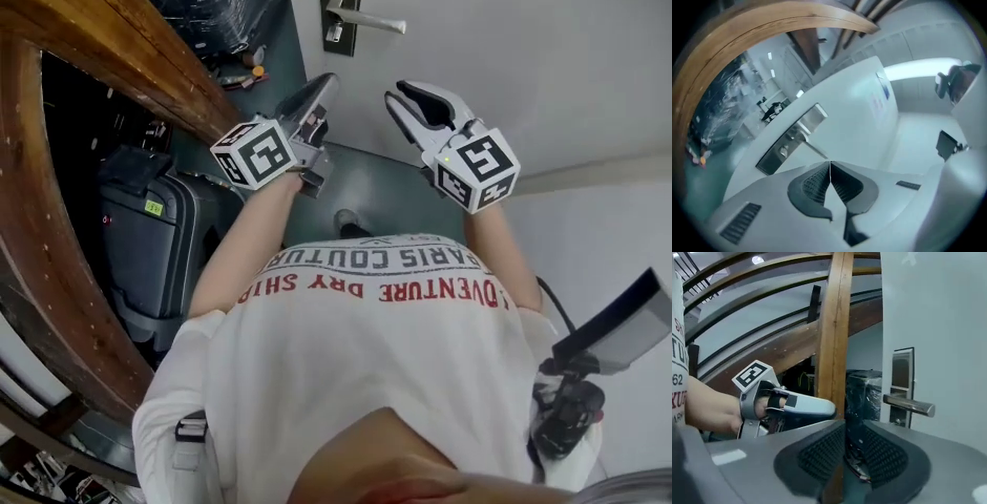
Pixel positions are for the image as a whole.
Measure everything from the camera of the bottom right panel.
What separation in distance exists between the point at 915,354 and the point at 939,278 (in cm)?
19.4

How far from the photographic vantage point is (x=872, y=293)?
91.19 inches

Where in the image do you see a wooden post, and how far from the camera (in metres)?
(837, 323), 0.635 metres

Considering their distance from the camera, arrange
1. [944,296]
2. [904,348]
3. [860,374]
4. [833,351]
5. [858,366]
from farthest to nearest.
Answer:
[858,366], [860,374], [833,351], [904,348], [944,296]

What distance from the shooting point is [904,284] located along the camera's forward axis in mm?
230

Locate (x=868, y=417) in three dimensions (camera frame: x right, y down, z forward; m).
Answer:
(0.348, 0.378, 1.013)

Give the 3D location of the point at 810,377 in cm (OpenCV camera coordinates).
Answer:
(-19.2, -0.7, 118.5)

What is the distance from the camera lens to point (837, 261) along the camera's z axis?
589 mm

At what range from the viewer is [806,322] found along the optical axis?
205.4cm

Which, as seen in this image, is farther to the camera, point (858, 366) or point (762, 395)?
point (858, 366)

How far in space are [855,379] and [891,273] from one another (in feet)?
3.170

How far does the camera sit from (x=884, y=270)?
0.313 m

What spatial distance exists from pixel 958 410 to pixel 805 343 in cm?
78.1

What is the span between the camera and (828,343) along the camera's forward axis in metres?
0.632

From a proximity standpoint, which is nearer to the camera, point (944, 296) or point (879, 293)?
point (944, 296)

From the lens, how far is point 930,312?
0.170 m

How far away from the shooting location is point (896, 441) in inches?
2.58

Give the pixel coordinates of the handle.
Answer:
(909,406)

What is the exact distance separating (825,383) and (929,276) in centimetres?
61.8
